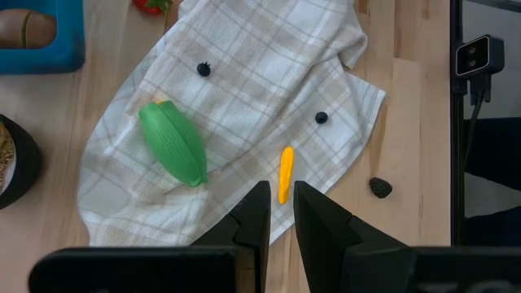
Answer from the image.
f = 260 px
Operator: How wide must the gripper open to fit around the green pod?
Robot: The true width of the green pod is 45 millimeters.
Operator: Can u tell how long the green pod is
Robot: Tip to tip, the green pod measures about 92 millimeters.
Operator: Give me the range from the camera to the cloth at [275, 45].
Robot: Looking through the camera, the cloth at [275, 45] is about 321 millimeters away.
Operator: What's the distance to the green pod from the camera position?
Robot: The green pod sits 241 millimeters from the camera.
